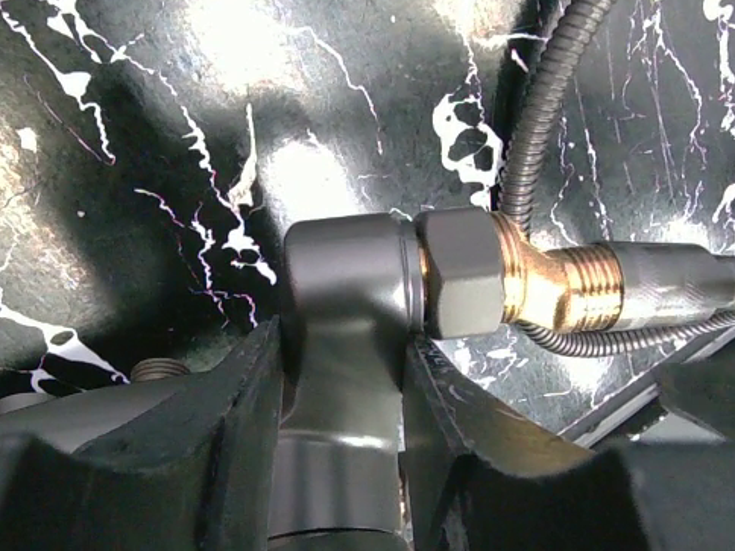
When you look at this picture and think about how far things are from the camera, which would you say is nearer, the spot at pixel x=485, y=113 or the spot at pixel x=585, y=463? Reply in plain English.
The spot at pixel x=585, y=463 is the nearer one.
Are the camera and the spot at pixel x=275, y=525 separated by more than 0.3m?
nope
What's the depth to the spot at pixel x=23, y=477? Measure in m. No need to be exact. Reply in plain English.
0.04m or so.
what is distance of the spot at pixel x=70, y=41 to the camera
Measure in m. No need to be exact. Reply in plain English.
Depth: 0.16m.
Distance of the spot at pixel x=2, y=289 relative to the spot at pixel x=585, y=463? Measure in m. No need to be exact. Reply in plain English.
Roughly 0.19m.
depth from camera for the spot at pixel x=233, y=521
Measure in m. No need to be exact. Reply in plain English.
Roughly 0.09m.
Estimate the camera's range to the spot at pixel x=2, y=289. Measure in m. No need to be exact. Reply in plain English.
The camera is 0.18m from the spot at pixel x=2, y=289.
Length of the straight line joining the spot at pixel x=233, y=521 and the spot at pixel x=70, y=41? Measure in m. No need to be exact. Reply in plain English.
Around 0.14m, point to point.
